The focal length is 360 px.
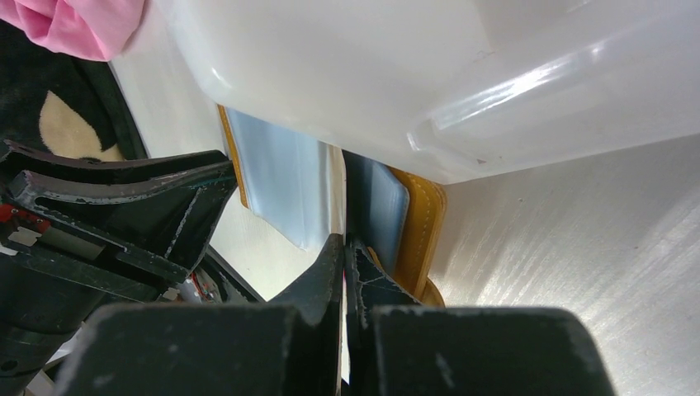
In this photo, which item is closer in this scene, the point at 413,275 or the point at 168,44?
the point at 413,275

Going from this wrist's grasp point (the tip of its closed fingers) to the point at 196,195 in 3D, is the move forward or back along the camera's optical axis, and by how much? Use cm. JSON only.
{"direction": "forward", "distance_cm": 7.7}

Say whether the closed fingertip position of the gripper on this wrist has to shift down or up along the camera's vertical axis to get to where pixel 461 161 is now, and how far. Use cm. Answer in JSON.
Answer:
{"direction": "up", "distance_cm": 2.5}

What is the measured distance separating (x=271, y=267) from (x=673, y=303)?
0.27m

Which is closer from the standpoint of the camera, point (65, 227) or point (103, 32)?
point (65, 227)

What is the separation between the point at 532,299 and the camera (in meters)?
0.13

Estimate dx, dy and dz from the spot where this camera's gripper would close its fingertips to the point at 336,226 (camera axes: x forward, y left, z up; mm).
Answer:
(12, 4, 4)

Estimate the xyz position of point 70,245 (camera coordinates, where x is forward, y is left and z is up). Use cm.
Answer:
(16.9, 13.3, -2.2)

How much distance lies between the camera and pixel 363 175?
0.15 metres

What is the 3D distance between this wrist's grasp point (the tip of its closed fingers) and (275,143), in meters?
0.07

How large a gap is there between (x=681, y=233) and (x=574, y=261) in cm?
2.9

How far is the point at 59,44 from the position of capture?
0.30 metres

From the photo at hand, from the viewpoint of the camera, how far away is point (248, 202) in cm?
23.4

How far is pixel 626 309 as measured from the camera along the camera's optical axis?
0.357 feet

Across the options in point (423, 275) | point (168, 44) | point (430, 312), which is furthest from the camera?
point (168, 44)

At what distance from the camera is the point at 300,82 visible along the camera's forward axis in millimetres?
61

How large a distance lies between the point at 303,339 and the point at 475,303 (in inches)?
5.14

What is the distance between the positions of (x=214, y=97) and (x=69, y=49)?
343 mm

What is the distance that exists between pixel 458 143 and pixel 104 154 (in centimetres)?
44.6

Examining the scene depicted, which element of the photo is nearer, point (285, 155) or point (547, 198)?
point (547, 198)

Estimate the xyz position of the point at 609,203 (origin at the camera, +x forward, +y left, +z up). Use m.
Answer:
(0.098, -0.073, -0.001)

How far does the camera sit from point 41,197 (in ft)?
0.52

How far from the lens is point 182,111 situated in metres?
0.29

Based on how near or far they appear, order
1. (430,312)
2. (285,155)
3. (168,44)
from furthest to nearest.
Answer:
(168,44) > (285,155) > (430,312)

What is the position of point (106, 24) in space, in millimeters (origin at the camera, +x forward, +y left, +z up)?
(263, 180, 130)

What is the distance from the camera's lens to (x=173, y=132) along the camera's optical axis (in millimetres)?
324
